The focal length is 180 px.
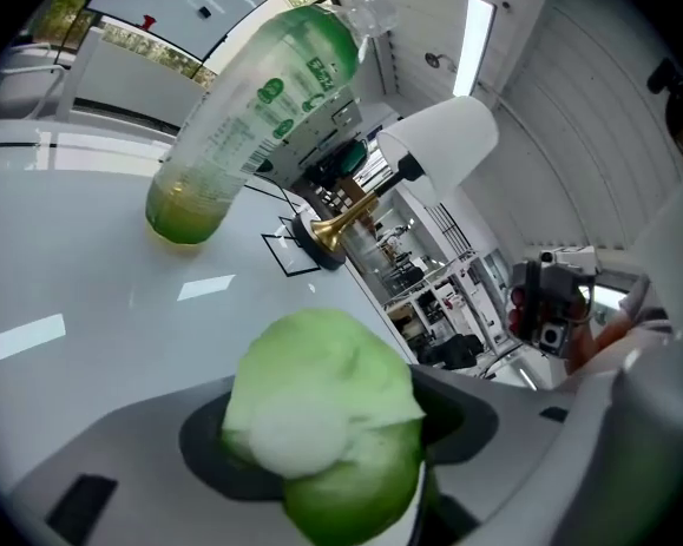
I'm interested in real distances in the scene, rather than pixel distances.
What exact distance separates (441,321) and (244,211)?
124.33 inches

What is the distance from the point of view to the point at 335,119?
2333 millimetres

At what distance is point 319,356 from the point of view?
0.230 feet

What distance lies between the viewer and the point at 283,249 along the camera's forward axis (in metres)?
0.243

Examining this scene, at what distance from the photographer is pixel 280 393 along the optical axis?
6.5cm

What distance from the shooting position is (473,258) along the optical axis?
7.247 feet

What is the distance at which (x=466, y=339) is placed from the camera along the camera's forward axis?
6.223ft

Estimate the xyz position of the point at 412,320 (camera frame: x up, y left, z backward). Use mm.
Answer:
(-802, -1219, -2898)

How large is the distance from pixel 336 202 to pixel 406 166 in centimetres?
372.9

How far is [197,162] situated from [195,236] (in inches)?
2.36

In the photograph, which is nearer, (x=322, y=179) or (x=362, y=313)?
(x=362, y=313)

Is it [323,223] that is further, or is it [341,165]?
[341,165]

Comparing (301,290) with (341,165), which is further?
(341,165)

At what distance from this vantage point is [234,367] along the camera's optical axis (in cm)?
9.9

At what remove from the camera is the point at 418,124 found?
0.682 feet

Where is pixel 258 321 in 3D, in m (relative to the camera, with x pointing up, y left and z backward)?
(-0.041, 0.070, -0.140)

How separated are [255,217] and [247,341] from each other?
0.580 ft

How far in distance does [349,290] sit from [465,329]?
296.6cm

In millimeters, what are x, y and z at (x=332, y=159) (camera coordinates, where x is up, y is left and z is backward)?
(2216, 172, -3190)

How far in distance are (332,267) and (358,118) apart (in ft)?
11.305

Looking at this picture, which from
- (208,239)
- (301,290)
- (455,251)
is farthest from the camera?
(455,251)

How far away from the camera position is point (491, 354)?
256.4 cm

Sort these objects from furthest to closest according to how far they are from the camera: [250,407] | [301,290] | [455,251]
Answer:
[455,251] > [301,290] > [250,407]
